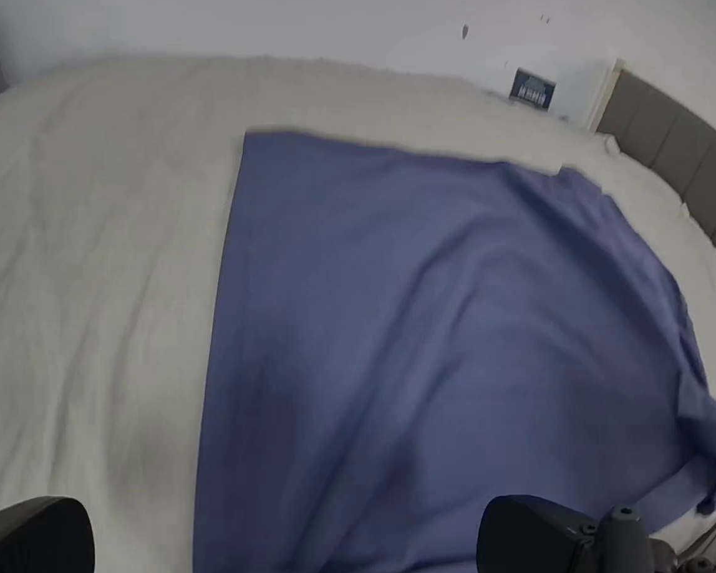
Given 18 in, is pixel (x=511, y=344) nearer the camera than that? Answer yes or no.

yes

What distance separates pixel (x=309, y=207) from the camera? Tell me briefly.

12.6 in from the camera.

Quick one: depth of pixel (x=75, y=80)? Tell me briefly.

Around 23.6 in.

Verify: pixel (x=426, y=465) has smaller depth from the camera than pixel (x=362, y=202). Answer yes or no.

yes

